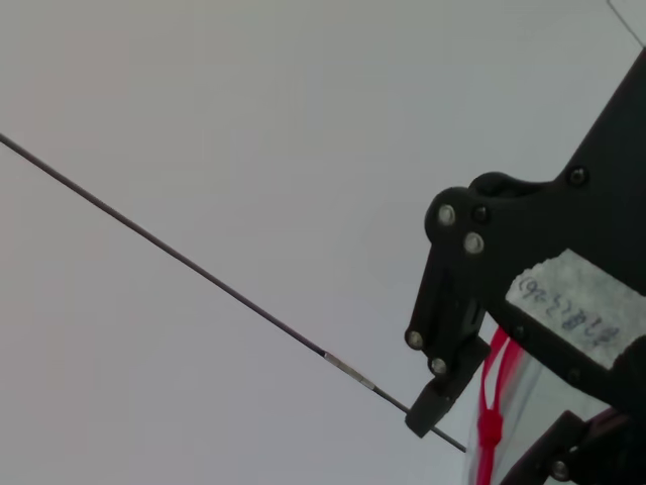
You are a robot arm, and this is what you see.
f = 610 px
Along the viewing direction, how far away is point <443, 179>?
In this image, the depth of point <443, 179> is roughly 0.426 meters.
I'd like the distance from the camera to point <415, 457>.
Seen from the camera, point <415, 457> lies at a depth of 0.426 meters.
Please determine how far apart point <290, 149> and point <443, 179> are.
The estimated distance from point <443, 179> to point <290, 149> is 0.115 meters.
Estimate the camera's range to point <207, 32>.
Point <207, 32> has a depth from the camera of 0.355 meters.
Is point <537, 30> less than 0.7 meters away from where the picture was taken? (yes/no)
yes
